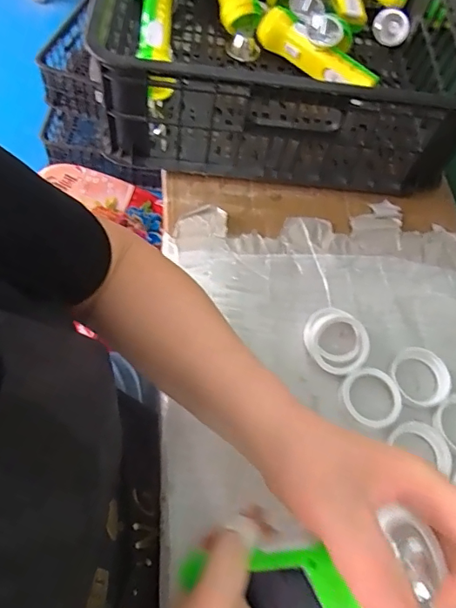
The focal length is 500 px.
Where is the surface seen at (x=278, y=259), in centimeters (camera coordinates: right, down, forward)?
(5.1, -4.6, 50.3)

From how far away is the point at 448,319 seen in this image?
485mm

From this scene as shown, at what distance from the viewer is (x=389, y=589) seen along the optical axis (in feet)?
0.664

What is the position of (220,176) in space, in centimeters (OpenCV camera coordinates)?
(-0.8, -13.7, 52.9)

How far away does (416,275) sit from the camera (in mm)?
514

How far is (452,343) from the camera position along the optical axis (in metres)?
0.473

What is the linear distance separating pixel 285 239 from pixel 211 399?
24.8 centimetres

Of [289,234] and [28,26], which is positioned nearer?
[289,234]

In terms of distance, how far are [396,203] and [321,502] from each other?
16.06 inches

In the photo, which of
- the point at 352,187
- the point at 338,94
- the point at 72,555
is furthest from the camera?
the point at 352,187

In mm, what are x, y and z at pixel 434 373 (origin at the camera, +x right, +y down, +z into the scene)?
(188, 62, 456)

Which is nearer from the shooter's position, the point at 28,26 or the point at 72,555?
the point at 72,555

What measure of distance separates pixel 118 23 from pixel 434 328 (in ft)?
1.456

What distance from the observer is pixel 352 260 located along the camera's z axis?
0.517 m

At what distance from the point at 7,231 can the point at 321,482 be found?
0.654 ft

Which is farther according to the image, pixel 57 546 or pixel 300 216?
pixel 300 216

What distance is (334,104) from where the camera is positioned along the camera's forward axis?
44.7 centimetres

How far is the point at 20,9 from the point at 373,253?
135.9 centimetres

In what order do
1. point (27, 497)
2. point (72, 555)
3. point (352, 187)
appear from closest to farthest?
point (27, 497) → point (72, 555) → point (352, 187)

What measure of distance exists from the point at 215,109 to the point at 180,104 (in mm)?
43

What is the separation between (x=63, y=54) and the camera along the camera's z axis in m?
1.140

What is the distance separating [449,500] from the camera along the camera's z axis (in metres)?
0.231

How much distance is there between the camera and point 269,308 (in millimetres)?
476
